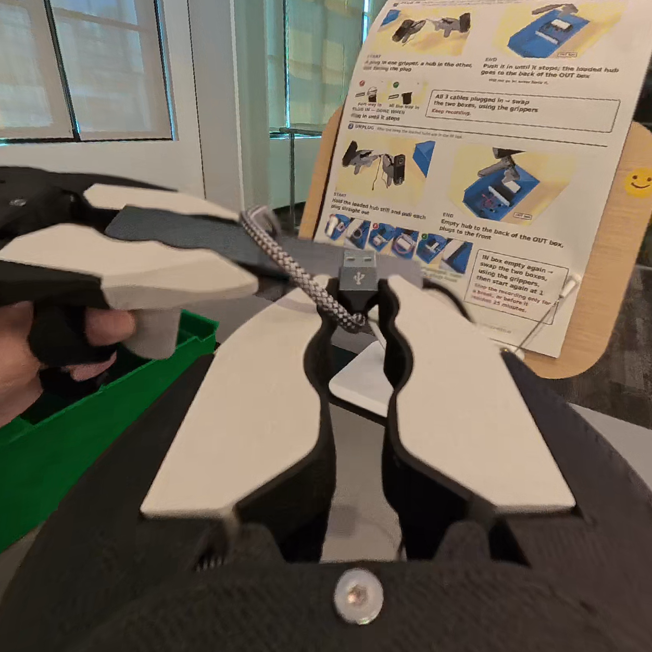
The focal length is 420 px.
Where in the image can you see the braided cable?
(292,263)

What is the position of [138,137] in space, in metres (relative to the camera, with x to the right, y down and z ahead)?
(-1.321, -1.365, 3.080)

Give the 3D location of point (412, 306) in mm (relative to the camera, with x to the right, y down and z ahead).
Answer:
(24, -5, 109)

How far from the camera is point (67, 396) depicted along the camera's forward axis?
25.6 centimetres

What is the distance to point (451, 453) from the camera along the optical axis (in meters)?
0.072

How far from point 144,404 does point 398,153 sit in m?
0.358

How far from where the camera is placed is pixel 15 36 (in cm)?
236.9

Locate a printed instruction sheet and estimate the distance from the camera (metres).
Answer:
[492,139], 0.377 metres

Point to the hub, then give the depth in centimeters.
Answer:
(200, 234), 18.7 centimeters

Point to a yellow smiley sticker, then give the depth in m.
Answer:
[641,181], 0.322 m

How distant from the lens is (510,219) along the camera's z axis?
1.230ft

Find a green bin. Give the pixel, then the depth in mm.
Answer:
(27, 453), 343 mm

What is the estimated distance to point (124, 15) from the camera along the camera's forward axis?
2765 millimetres

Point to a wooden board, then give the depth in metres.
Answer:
(622,236), 0.331 metres

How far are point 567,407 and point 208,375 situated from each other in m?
0.073

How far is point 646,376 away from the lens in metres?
1.853

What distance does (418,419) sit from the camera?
7.8 cm

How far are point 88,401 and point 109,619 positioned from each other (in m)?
0.359

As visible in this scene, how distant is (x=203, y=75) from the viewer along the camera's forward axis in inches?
124.06
